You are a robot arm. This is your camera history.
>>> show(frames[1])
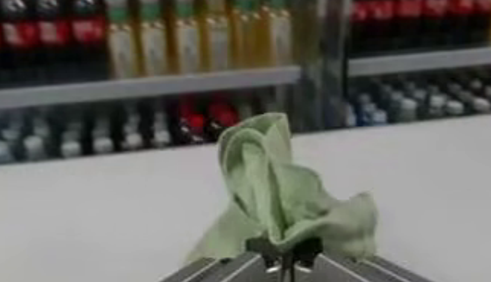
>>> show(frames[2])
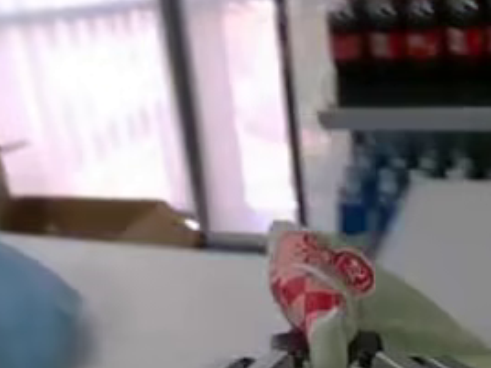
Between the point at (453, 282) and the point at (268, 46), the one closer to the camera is the point at (453, 282).
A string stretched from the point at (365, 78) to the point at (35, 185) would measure 169.7 cm.
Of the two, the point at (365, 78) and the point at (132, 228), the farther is the point at (132, 228).
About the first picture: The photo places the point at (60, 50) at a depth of 107.9 cm.
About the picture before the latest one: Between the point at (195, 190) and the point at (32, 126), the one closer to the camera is the point at (195, 190).
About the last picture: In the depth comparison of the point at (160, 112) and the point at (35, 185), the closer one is the point at (160, 112).
